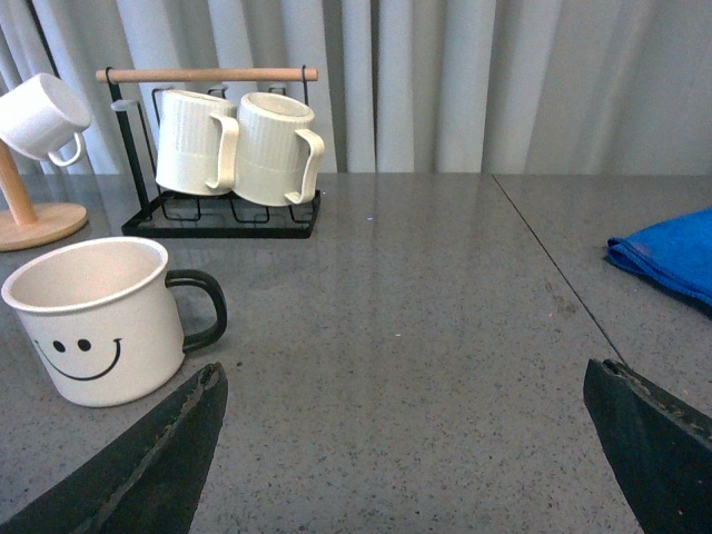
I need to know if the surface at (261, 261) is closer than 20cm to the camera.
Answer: no
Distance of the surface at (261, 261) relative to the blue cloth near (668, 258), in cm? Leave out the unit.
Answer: 39.9
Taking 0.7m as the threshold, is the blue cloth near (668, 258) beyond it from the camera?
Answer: no
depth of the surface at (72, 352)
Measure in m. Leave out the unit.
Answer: 0.258
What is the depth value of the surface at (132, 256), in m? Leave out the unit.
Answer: 0.320
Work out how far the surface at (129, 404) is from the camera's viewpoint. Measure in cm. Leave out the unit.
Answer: 29.2
